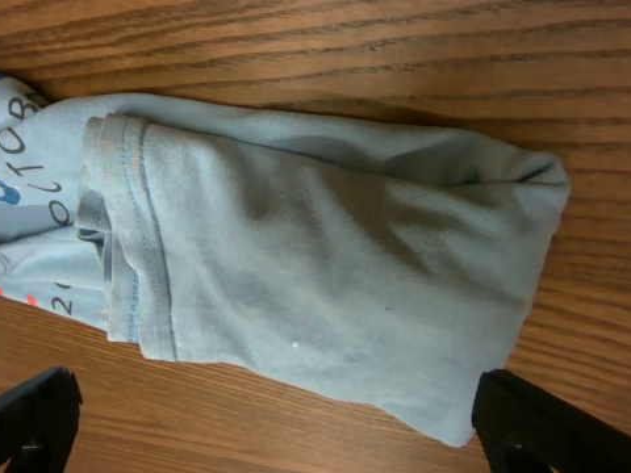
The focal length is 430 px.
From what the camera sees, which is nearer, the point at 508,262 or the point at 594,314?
the point at 508,262

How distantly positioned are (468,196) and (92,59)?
0.170 metres

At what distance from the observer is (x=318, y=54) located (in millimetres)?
164

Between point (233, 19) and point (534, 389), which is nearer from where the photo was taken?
point (534, 389)

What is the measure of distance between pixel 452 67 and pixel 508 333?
0.102 m

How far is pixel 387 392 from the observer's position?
7.41 inches

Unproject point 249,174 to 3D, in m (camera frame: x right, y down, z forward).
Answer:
(-0.026, -0.024, 0.164)

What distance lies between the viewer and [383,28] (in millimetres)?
155

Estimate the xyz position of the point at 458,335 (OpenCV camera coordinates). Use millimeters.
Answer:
(54, 38, 169)

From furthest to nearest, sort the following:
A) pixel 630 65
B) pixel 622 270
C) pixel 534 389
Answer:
pixel 622 270 > pixel 630 65 > pixel 534 389

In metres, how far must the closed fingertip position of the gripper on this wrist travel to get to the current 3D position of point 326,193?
0.084

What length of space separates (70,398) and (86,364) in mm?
227

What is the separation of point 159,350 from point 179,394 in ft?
0.304

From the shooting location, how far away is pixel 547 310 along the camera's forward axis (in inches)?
7.52

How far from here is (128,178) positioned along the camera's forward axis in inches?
6.32

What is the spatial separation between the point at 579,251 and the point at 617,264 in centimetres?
1.5

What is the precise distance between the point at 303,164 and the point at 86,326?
194 mm

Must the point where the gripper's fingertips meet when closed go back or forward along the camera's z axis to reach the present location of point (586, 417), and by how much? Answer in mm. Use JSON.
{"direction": "back", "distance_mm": 21}

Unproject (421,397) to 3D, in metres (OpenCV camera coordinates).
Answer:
(0.044, 0.068, 0.185)

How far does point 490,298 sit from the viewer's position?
0.540ft

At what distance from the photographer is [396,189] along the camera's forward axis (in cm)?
16.3

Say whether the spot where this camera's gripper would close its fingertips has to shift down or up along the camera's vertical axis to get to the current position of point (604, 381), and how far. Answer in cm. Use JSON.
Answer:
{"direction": "down", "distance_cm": 3.0}

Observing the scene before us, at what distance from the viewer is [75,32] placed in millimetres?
178

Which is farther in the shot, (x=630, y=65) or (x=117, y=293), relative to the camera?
(x=117, y=293)

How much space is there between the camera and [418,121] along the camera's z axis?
0.167 metres

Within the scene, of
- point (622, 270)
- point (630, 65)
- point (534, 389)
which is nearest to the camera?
point (534, 389)

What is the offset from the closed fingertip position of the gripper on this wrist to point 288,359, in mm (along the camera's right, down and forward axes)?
(-3, 20, 93)
